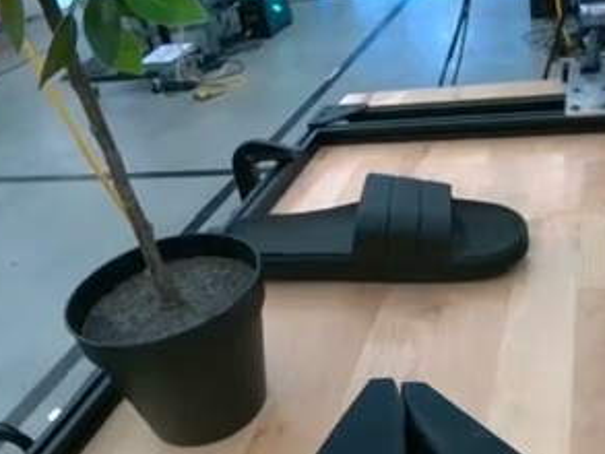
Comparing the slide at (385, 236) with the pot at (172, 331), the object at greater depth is the slide.
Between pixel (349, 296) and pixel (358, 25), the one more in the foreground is pixel (349, 296).
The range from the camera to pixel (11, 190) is 133 inches.
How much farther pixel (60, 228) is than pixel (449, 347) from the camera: 96 inches.
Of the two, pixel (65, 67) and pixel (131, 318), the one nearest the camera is pixel (65, 67).
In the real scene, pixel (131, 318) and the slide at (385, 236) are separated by 8 inches, point to point.
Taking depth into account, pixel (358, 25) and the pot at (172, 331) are 185 inches apart.
